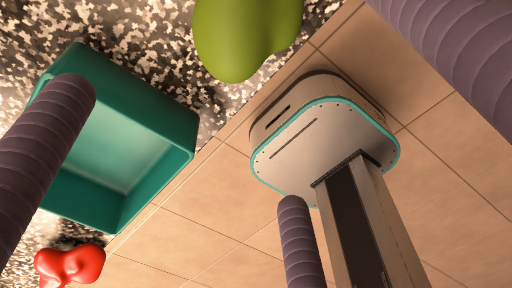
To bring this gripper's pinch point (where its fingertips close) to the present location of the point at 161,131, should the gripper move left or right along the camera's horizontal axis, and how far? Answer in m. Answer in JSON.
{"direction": "left", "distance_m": 0.076}

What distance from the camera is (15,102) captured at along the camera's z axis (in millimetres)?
320

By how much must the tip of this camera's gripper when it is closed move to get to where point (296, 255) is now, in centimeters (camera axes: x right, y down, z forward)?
(2.2, 6.6, 0.6)

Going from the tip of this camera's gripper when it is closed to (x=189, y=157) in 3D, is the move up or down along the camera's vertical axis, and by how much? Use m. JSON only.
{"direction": "down", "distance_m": 0.029}

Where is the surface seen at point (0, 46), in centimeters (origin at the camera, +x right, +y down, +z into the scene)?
(-21.8, -8.3, 28.3)

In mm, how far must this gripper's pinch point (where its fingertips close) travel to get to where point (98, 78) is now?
180

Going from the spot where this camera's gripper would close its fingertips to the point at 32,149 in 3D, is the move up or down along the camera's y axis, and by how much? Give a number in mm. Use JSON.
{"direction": "down", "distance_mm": 19}

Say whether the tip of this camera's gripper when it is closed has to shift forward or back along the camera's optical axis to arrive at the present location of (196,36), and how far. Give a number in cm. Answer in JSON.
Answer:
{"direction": "forward", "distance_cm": 9.8}

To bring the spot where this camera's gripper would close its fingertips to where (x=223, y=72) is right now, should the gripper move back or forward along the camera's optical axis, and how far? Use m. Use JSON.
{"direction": "forward", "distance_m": 0.099}

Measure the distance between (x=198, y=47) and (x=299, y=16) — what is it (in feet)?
0.258

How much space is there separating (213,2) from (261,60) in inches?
2.02

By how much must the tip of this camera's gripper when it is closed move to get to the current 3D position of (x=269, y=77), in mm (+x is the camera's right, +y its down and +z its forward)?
(16, -45, 172)

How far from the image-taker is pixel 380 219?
3.448ft

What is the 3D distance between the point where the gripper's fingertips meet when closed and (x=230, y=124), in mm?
1362

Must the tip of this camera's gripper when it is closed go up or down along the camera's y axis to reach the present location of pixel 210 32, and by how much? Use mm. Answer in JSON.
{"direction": "up", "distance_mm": 59}

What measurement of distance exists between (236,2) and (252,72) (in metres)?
0.049

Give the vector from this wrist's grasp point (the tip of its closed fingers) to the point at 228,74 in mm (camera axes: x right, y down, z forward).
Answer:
(-16, -33, 99)

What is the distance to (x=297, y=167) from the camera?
1.323 meters

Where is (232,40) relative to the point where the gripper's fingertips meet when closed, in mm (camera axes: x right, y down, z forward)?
(-12, -53, 84)

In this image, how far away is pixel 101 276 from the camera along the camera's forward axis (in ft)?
7.616
